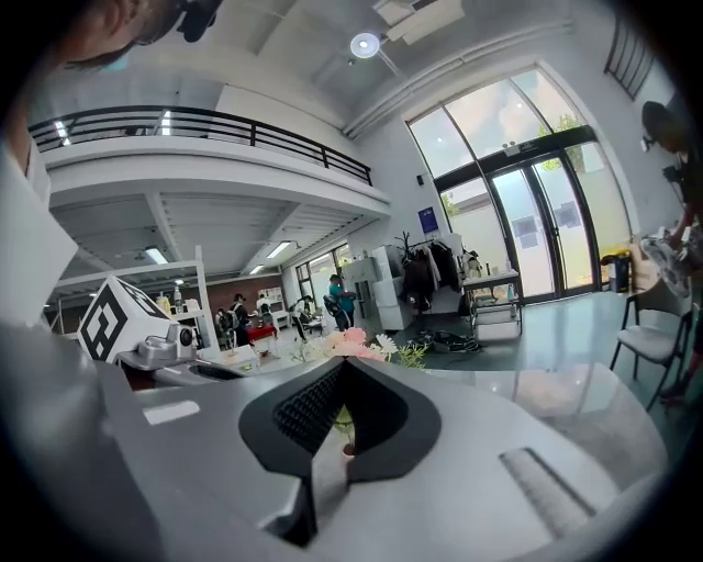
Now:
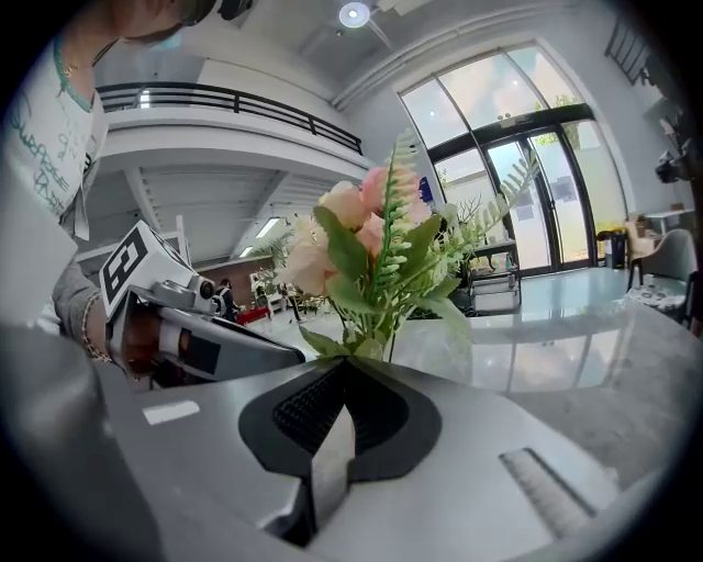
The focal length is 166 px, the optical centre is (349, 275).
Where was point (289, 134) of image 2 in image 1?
[301, 167]
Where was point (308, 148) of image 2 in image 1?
[318, 181]
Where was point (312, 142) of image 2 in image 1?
[323, 174]
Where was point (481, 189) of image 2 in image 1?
[486, 218]
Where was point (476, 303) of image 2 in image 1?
[478, 333]
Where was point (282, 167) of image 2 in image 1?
[294, 199]
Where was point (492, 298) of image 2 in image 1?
[494, 327]
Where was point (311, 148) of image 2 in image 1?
[322, 181]
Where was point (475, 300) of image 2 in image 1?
[477, 329]
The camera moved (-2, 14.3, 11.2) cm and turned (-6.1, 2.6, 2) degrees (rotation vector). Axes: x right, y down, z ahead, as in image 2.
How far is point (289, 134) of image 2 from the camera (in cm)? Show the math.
In image 1: (301, 167)
Lens distortion: too large to triangulate
Depth ≈ 157.3 cm
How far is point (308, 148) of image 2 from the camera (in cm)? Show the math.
In image 1: (318, 181)
Lens distortion: too large to triangulate
Depth ≈ 187.1 cm
